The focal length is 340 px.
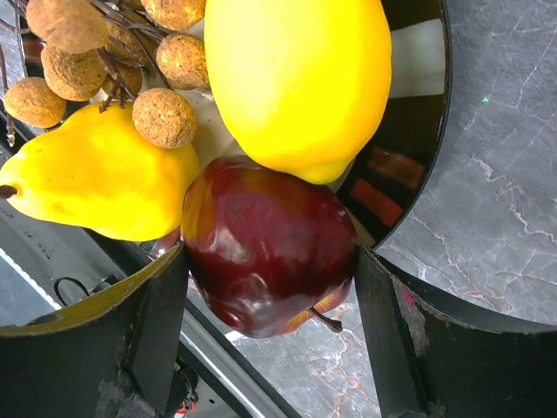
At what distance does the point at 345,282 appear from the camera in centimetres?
14.1

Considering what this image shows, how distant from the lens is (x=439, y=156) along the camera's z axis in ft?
0.544

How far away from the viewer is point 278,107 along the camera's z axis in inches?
4.31

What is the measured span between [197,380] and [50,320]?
0.271 meters

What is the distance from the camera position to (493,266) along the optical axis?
7.14 inches

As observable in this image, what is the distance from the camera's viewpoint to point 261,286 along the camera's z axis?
0.403 feet

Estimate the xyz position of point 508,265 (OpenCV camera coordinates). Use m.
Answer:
(0.123, 0.029, 0.178)

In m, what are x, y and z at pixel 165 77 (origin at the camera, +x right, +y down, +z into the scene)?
(-0.048, -0.057, 0.145)

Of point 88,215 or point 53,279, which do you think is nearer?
point 88,215

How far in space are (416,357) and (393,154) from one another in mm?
91

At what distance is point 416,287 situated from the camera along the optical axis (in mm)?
97

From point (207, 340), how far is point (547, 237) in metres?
0.264

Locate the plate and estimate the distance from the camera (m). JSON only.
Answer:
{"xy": [418, 104], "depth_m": 0.138}

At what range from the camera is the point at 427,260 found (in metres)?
0.193

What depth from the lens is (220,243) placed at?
12.7 cm

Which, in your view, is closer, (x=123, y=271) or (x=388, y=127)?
(x=388, y=127)

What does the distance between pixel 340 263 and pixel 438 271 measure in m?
0.091

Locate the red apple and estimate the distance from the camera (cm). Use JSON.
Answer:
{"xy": [262, 252], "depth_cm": 12.3}
